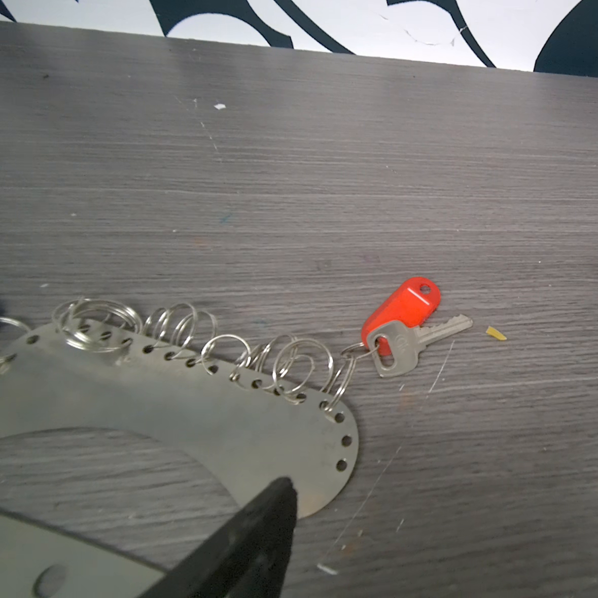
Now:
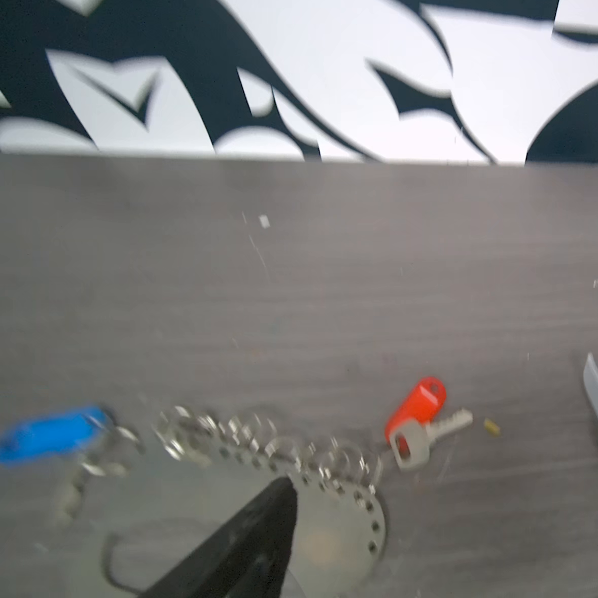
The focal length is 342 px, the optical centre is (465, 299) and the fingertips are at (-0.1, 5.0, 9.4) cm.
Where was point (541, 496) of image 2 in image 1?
[558, 412]
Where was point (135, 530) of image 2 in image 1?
[17, 441]
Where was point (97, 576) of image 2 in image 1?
out of view
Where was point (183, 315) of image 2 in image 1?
[107, 198]
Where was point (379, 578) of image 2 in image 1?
[350, 504]
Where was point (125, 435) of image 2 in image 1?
[14, 326]
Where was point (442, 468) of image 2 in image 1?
[434, 377]
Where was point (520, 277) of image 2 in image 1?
[528, 181]
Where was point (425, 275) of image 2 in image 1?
[416, 173]
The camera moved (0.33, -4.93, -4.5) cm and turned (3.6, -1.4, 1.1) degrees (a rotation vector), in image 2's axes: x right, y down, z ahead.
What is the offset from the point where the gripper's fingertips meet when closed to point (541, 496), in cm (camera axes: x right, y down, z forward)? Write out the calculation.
Match in image 1: (558, 412)
Lens distortion: small, but non-square pixels can throw off triangulation
Depth by eye ≈ 19.7 cm
Right of the camera ≈ 4.4 cm
Down from the camera ≈ 10.7 cm
Offset = (right, down, depth) - fingertips = (4.4, 10.7, 19.7) - (-0.1, 5.0, 9.4) = (4.5, 5.7, 10.3) cm
If I closed now, would that point be between the fingertips? no
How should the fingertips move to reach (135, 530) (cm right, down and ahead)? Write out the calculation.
Match in image 1: (17, 441)
Lens distortion: small
Without the rotation = (17, 441) rotated by (-3.6, 1.4, -1.1) degrees = (30, 471)
Disparity in x = 30 - 135 = -105 px
Pixels from centre = 30 - 465 = -435 px
Depth = (focal length * move right - pixels from centre * move ahead) / disparity = (342 * 0.33 - (-435) * (-4.5)) / (-105) = (112.86 - 1957.5) / (-105) = -1844.64 / (-105) = 17.6 cm
Right of the camera ≈ -17.0 cm
Down from the camera ≈ 11.2 cm
Offset = (right, down, depth) - fingertips = (-17.0, 11.2, 17.6) - (-0.1, 5.0, 9.4) = (-16.9, 6.2, 8.2) cm
If I closed now, would that point be between the fingertips? no
